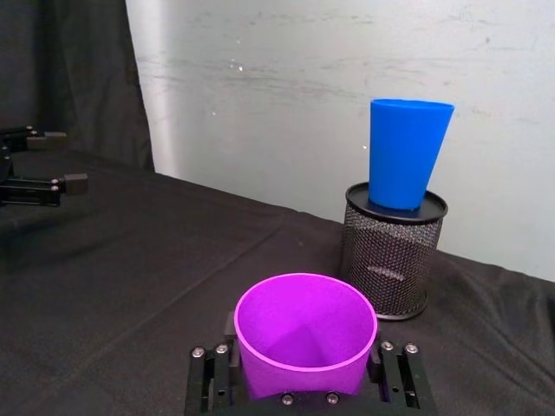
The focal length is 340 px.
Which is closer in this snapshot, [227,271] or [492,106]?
[227,271]

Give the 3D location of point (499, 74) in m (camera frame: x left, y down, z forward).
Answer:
(-0.367, -0.223, 0.560)

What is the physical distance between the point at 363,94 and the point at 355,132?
0.077 m

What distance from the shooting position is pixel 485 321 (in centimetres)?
29.6

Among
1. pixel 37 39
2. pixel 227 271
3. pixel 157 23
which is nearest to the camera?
pixel 227 271

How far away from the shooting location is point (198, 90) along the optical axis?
0.883 metres

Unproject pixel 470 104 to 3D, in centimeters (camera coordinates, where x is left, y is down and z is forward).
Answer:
(-33.9, -18.3, 59.4)

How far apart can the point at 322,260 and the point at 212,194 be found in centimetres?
23.6

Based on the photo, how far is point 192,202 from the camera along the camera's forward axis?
51.2 centimetres

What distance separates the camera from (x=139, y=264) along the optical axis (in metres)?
0.355

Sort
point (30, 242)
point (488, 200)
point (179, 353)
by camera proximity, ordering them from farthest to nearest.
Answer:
point (488, 200) → point (30, 242) → point (179, 353)

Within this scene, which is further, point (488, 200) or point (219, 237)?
point (488, 200)

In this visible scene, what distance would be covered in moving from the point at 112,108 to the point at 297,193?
50.8cm

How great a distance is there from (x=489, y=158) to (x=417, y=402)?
24.20 inches

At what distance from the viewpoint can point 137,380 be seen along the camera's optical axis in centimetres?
22.6

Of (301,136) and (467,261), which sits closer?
(467,261)

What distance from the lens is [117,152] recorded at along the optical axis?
881 millimetres

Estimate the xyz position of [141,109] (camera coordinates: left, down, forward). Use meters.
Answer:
(0.353, -0.258, 0.886)

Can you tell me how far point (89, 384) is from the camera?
0.728 feet

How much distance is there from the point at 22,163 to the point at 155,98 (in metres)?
0.410

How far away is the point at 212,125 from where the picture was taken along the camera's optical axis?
898mm

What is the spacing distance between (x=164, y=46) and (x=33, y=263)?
2.387 feet

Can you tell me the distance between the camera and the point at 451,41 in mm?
578
